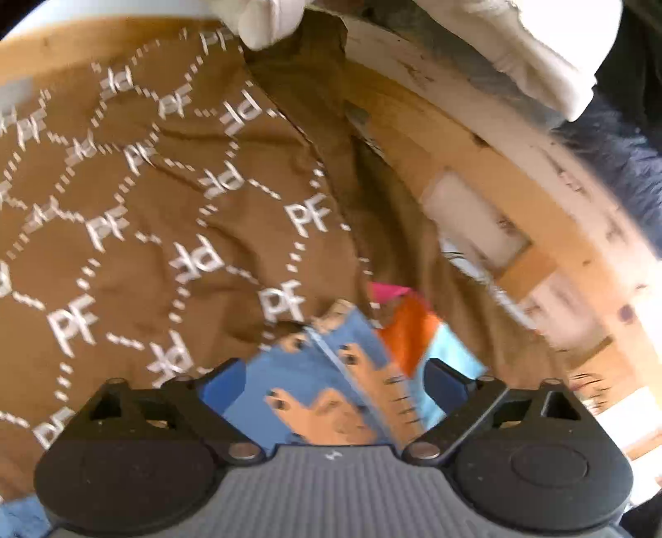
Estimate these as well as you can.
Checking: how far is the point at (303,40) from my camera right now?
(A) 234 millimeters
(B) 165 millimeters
(A) 234 millimeters
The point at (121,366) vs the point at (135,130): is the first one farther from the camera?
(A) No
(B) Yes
(A) No
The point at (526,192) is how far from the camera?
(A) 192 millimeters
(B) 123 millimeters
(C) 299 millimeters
(C) 299 millimeters
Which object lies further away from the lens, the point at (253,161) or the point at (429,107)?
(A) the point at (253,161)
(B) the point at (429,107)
(B) the point at (429,107)
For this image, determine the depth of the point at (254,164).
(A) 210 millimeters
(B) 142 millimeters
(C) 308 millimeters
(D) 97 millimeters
(A) 210 millimeters
